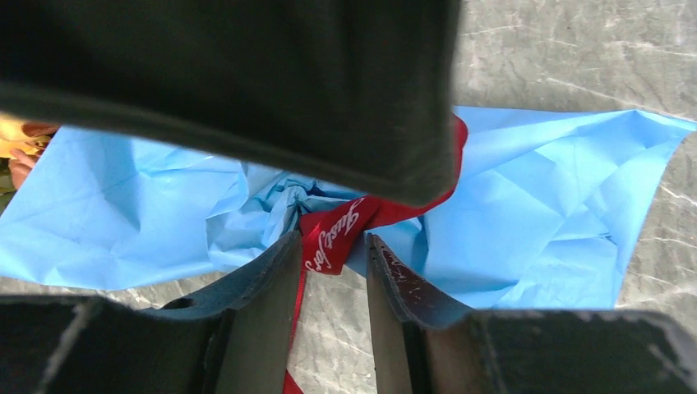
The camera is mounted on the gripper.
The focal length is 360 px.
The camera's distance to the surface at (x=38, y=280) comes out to 190 millimeters.
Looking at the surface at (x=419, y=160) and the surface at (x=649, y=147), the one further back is the surface at (x=649, y=147).
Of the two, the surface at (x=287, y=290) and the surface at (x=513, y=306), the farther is the surface at (x=513, y=306).
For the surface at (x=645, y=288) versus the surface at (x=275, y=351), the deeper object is the surface at (x=645, y=288).
